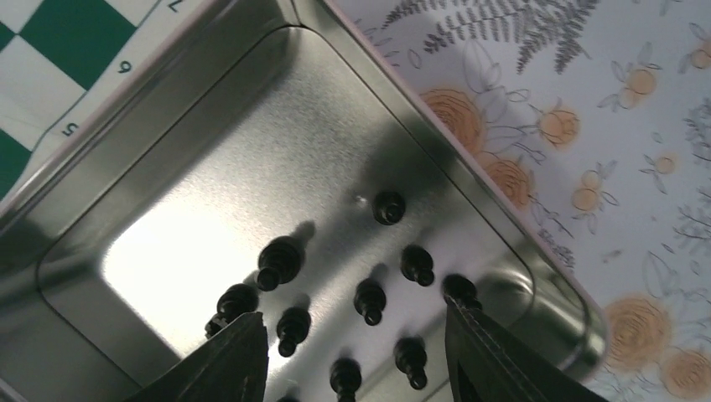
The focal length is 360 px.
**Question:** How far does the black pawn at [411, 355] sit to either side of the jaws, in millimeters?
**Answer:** 23 millimeters right

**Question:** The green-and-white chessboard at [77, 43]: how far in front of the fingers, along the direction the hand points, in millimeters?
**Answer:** 100 millimeters

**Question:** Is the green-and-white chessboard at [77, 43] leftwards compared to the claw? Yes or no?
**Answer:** yes

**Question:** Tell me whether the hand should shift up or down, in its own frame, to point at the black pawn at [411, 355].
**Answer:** down

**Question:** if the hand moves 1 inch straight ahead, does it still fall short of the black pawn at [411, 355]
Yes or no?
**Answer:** yes

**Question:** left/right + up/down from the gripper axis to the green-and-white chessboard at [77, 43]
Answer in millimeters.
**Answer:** 130 millimeters left, 68 millimeters up

